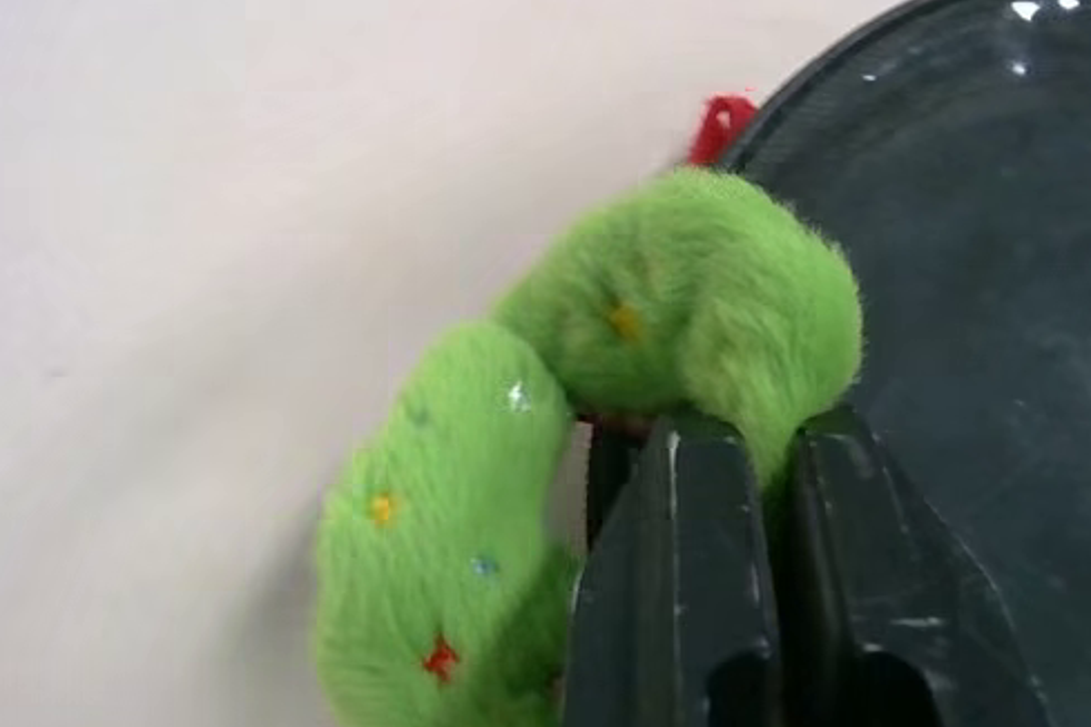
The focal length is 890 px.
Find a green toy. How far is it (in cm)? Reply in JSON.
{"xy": [690, 295], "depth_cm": 9.2}
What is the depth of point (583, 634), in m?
0.06
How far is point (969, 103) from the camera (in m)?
0.14
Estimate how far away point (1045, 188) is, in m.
0.14
